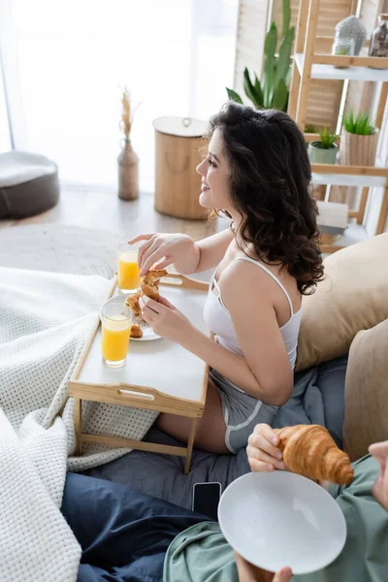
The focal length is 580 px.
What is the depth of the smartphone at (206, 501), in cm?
127.0
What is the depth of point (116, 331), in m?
1.327
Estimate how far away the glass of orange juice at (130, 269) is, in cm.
164.6
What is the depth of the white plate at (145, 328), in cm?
147.9
